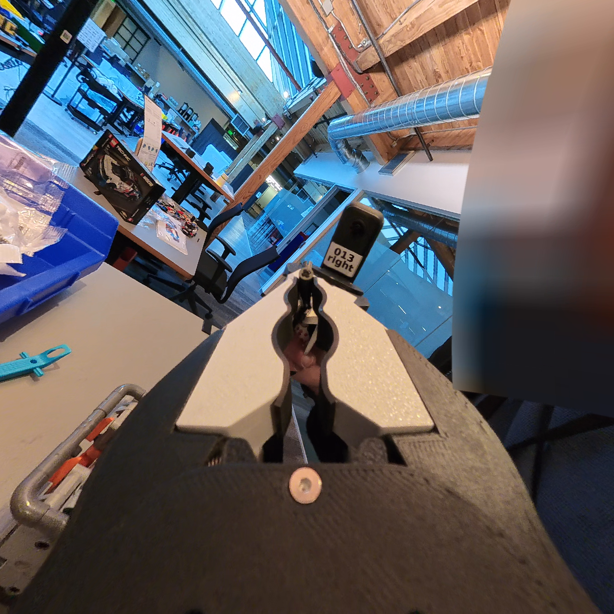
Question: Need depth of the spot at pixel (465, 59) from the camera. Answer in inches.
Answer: 95.2 inches.

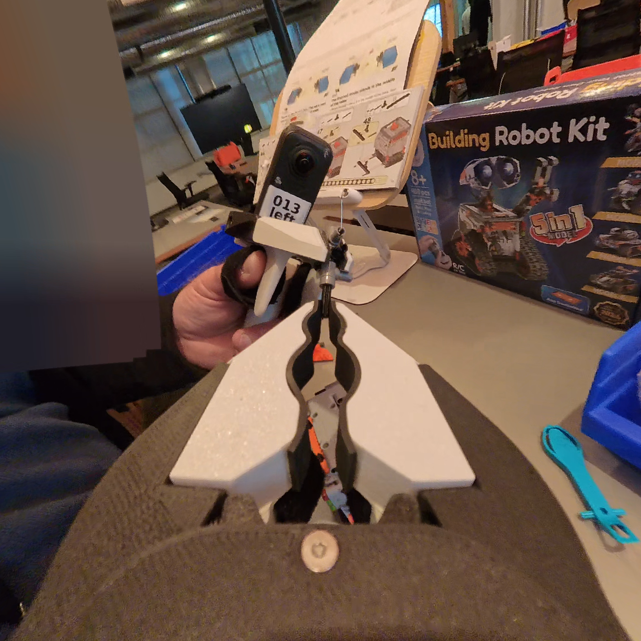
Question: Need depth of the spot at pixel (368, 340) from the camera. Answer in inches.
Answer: 4.1 inches.

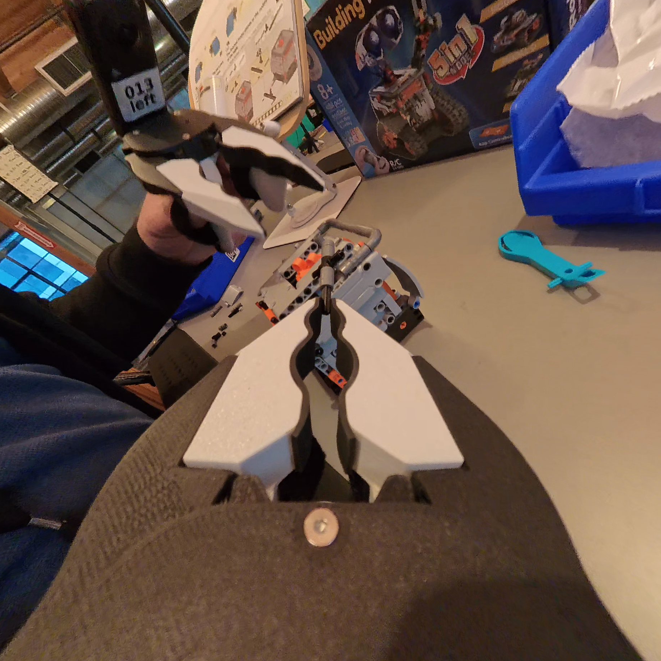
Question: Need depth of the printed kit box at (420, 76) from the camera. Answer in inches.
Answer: 13.3 inches.

